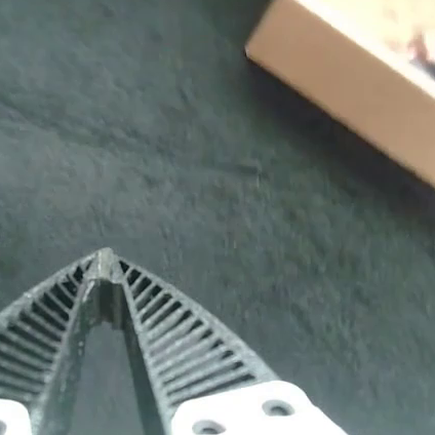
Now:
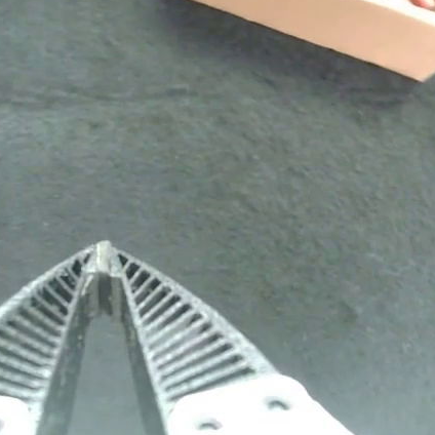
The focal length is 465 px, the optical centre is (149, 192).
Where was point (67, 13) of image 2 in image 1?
[145, 52]
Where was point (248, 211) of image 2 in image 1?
[304, 332]
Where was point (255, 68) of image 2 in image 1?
[334, 168]
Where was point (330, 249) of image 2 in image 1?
[389, 403]
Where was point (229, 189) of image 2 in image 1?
[287, 298]
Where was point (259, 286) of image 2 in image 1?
hidden
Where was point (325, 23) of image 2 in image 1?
[428, 141]
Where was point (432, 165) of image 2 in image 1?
out of view
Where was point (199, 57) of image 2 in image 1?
[277, 140]
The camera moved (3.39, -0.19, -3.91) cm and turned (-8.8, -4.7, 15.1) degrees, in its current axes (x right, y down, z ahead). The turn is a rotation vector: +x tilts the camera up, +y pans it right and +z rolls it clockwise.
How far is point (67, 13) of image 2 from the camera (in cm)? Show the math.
Match in image 1: (145, 52)
Lens distortion: small
With the camera's turn undone = (145, 52) rotated by (8.8, 4.7, -15.1) degrees = (135, -28)
Parallax in x = 135 − 67 = 68 px
Pixels from centre = 135 − 149 = -14 px
Depth = (focal length × move right − pixels from centre × move ahead) ÷ parallax = (465 × 3.39 − (-14) × (-3.91)) ÷ 68 = (1576.35 − 54.74) ÷ 68 = 1521.61 ÷ 68 = 22.4 cm
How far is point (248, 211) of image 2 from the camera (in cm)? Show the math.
Match in image 1: (304, 332)
Lens distortion: small
With the camera's turn undone = (304, 332) rotated by (8.8, 4.7, -15.1) degrees = (365, 211)
Parallax in x = 365 − 248 = 117 px
Pixels from centre = 365 − 149 = 216 px
Depth = (focal length × move right − pixels from centre × move ahead) ÷ parallax = (465 × 3.39 − 216 × (-3.91)) ÷ 117 = (1576.35 − (-844.56)) ÷ 117 = 2420.91 ÷ 117 = 20.7 cm
